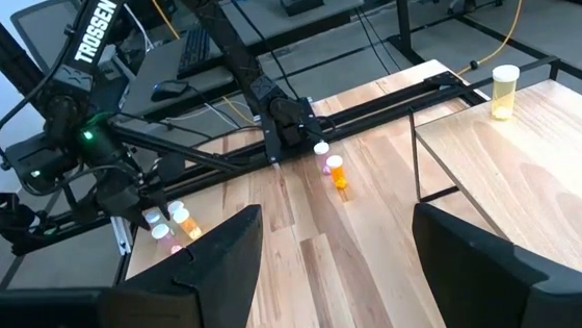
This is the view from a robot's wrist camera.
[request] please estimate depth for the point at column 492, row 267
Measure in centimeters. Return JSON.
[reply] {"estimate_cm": 6.5}
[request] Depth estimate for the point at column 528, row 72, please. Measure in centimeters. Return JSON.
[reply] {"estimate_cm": 44.4}
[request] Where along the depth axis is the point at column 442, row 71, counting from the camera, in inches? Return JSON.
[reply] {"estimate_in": 31.0}
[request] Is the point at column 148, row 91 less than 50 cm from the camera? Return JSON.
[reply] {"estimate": false}
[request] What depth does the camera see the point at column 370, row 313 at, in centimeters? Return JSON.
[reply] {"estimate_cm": 42.7}
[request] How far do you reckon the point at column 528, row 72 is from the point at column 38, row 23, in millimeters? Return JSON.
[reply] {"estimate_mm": 2907}
